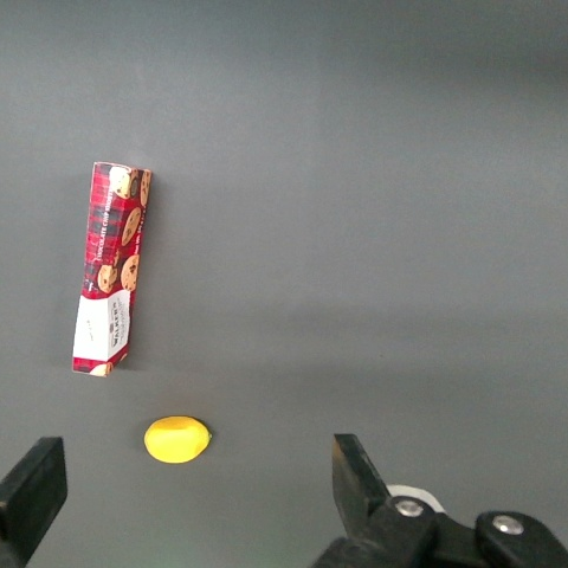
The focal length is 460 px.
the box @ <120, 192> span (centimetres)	23
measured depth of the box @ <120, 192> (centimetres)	47
